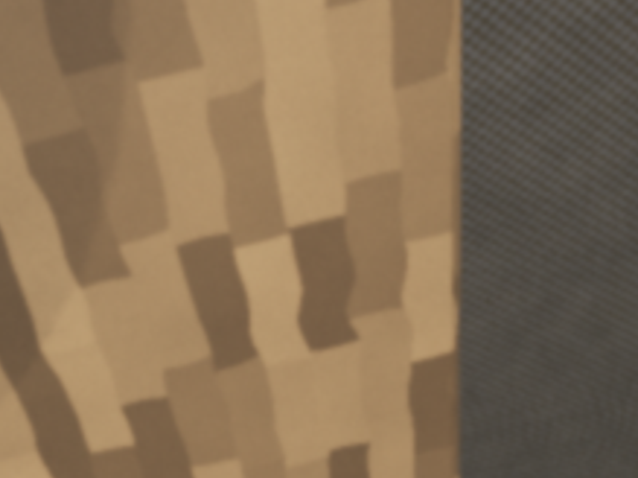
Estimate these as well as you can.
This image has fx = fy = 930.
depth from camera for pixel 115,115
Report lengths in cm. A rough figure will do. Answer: Along the camera's viewing axis, pixel 115,115 is 12 centimeters out.
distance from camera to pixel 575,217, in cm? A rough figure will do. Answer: Relative to the camera, pixel 575,217 sits at a depth of 110 centimeters.
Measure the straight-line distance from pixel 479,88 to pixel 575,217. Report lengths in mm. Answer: A string stretched from pixel 479,88 to pixel 575,217 would measure 228 millimeters.
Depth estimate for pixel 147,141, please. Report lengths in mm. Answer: The distance between the lens and pixel 147,141 is 122 millimeters.
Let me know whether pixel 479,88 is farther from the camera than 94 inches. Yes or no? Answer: no
